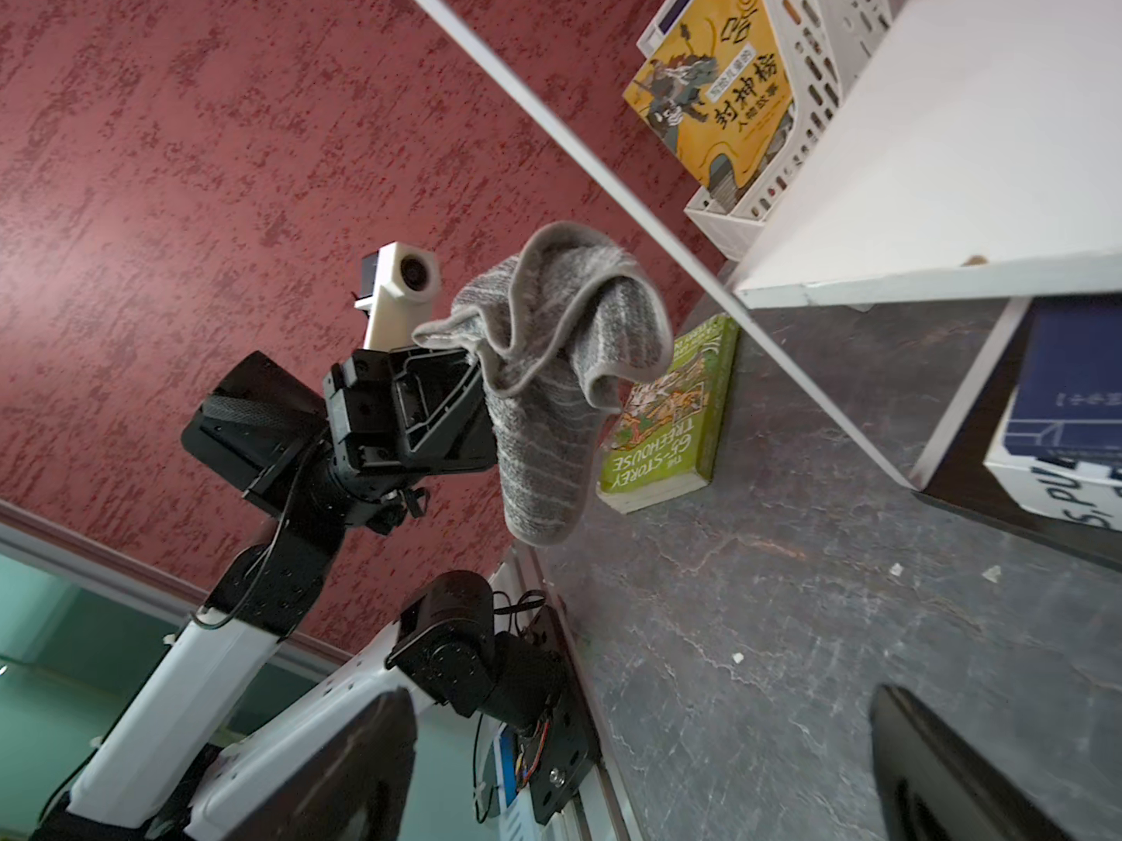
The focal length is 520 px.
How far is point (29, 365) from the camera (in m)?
0.555
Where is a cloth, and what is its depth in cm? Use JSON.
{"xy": [562, 322], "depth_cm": 26.1}
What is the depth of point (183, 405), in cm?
60.7
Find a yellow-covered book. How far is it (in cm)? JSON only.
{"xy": [707, 92], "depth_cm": 53.2}
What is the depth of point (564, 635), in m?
0.525
